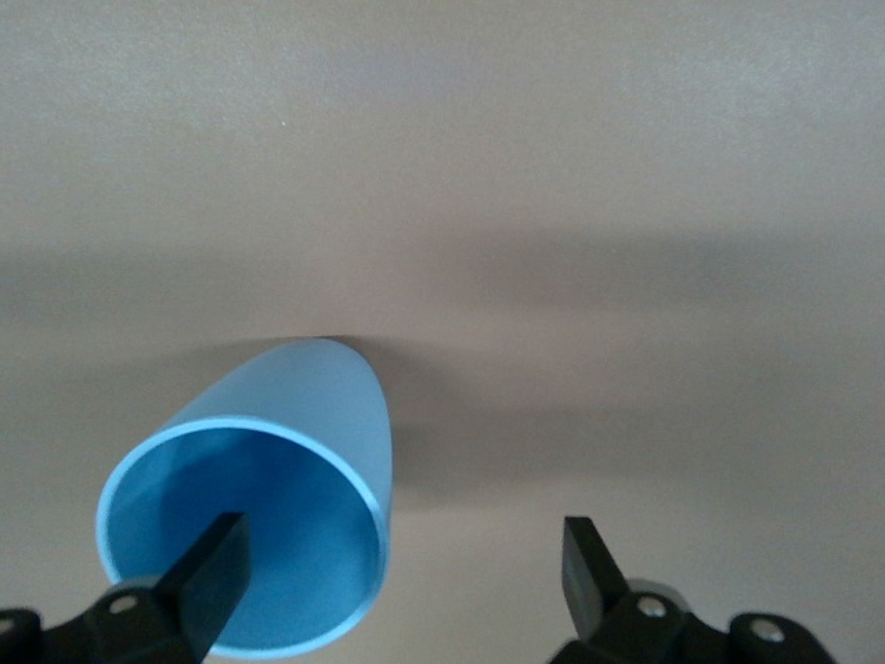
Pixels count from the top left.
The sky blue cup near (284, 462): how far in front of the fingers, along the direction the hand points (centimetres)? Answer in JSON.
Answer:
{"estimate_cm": 7.0}
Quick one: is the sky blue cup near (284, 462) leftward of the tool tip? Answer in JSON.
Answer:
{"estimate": true}
